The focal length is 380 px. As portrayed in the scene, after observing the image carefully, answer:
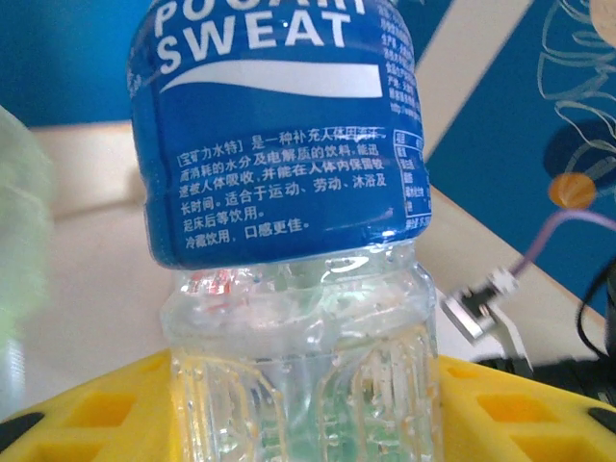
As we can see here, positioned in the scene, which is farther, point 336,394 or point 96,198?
point 96,198

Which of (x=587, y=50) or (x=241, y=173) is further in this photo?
(x=587, y=50)

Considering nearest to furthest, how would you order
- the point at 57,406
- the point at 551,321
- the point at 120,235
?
the point at 57,406 < the point at 120,235 < the point at 551,321

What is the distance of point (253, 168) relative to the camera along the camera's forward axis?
70mm

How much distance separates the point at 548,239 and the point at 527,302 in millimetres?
126

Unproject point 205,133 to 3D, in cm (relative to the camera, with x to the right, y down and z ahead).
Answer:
(-2.0, -1.9, 7.2)

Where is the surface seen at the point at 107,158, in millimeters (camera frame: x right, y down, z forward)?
(-281, -101, 525)

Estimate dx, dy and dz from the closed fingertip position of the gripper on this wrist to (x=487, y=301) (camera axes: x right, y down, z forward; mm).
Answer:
(137, 20, 199)

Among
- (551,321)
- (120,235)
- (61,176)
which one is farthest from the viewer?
(551,321)

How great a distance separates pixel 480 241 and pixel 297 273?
0.711m

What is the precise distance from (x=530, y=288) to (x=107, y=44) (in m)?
0.744

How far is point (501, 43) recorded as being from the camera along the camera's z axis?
60.3cm

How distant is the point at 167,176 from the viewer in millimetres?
77

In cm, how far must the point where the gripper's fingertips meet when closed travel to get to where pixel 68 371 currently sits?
39.6

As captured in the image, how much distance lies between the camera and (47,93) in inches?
16.45

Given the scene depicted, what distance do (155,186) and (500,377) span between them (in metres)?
0.080

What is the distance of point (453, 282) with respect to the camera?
76.5 centimetres

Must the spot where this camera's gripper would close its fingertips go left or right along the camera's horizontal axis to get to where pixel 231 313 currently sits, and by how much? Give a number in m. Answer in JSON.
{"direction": "left", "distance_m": 0.017}

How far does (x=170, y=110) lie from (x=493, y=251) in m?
0.728

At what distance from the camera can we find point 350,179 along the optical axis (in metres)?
0.072

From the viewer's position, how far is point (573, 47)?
21.58 inches

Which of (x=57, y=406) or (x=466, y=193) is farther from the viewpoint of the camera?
(x=466, y=193)

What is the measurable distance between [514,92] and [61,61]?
639 millimetres

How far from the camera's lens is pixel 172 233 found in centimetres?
7.6

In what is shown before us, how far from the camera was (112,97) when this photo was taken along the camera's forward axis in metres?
0.473

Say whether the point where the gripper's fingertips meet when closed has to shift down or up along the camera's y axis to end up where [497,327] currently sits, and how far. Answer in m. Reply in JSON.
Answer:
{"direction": "down", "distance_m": 0.040}

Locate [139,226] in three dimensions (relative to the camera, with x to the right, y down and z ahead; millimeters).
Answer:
(-251, -6, 559)
